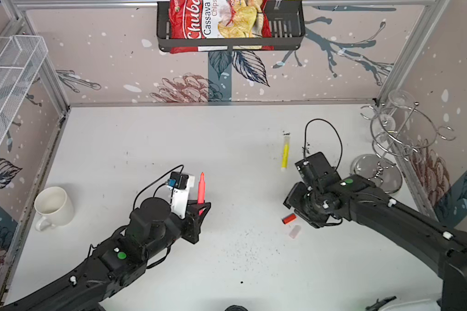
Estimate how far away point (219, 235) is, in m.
0.92
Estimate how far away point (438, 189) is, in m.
0.98
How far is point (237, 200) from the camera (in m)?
0.98
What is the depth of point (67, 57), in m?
1.13
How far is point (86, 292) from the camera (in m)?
0.53
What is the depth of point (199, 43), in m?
0.91
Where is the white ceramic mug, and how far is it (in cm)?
(54, 206), 89.4 cm
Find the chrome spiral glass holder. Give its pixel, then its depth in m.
(402, 131), 1.152 m
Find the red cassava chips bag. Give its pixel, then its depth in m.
(197, 11), 0.891 m
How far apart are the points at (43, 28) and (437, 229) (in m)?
1.12
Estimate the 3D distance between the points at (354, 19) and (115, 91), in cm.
84.2
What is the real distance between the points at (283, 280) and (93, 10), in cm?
92.1
